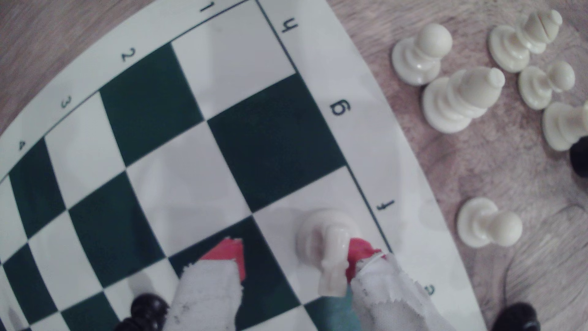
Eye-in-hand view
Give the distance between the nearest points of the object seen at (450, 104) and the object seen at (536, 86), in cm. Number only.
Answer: 3.1
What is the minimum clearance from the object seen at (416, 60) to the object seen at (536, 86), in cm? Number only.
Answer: 3.8
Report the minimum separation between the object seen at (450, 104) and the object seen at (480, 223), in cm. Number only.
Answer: 2.5
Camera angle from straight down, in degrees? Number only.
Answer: 3
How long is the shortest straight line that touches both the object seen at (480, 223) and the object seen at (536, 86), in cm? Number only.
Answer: 4.3
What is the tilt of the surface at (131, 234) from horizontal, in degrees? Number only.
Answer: 0
